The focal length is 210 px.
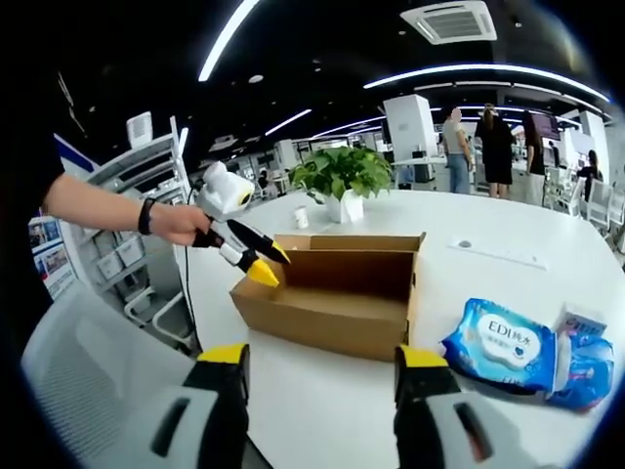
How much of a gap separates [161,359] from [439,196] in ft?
3.776

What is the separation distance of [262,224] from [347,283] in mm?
816

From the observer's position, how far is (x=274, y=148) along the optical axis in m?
5.335

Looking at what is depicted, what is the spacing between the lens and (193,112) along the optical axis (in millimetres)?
2599

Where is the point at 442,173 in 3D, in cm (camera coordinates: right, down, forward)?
(188.1, -120.6, 260.9)

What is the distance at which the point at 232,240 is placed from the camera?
0.276m

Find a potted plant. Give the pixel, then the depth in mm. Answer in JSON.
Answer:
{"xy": [342, 176], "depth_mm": 669}

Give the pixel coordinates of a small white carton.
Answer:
(583, 320)

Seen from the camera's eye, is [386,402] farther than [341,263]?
No

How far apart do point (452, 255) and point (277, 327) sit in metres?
0.419

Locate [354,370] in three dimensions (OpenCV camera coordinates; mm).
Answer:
(45, 162, 243)

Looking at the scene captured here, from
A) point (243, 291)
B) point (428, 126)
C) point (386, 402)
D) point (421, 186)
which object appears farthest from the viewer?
point (428, 126)

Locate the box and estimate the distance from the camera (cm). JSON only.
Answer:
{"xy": [332, 293], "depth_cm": 40.7}

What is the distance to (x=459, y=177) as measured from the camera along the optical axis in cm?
213.4

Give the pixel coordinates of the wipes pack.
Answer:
(508,342)

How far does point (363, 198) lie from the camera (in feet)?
3.623

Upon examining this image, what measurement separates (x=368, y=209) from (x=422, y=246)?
0.439 meters

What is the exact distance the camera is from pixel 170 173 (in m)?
2.740

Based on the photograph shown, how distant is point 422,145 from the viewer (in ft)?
14.365

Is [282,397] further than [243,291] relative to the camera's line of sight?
No

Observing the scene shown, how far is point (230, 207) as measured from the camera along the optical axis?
270mm
